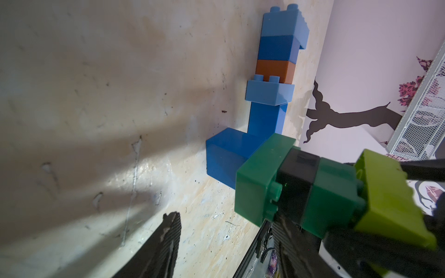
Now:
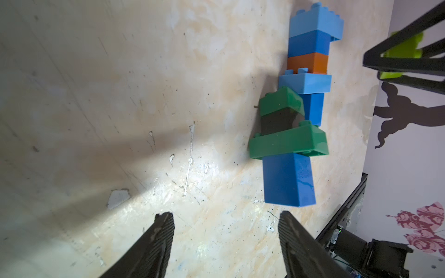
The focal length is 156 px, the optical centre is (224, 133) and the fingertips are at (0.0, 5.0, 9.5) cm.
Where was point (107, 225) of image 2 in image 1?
out of view
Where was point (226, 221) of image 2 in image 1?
[182, 252]
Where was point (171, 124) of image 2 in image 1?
[95, 145]
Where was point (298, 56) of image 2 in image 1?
[270, 60]
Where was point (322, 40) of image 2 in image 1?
[294, 48]
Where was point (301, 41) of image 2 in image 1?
[275, 44]
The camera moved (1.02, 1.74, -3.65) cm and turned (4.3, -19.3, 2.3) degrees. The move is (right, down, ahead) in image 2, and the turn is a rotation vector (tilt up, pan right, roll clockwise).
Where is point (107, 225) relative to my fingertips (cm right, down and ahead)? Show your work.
Same point in image 1: out of view, so can't triangulate
Depth by eye ≈ 9.9 cm
Right of the camera ≈ -7.5 cm
Down from the camera ≈ 5.5 cm
From the fingertips = (right, down, depth) - fingertips = (-7.5, 5.5, 9.9) - (0.0, 5.0, 9.5) = (-7.5, 0.5, 0.4) cm
Between the fingers? no
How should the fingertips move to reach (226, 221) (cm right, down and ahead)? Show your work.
Same point in image 1: (182, 252)
Lens distortion: small
Without the rotation = (182, 252) rotated by (-4.3, 19.3, -2.3) degrees = (240, 268)
Disparity in y = 268 - 221 = 47 px
Pixels from centre = 268 - 133 = 135 px
Depth = (focal length * move down - pixels from centre * move ahead) / disparity = (156 * 1.74 - 135 * (-3.65)) / 47 = (271.44 - (-492.75)) / 47 = 764.19 / 47 = 16.3 cm
Right of the camera ≈ 0.3 cm
Down from the camera ≈ 8.6 cm
From the fingertips = (right, down, depth) - fingertips = (0.3, 8.6, 16.3) - (0.0, 5.0, 9.5) = (0.3, 3.6, 6.8) cm
Between the fingers? no
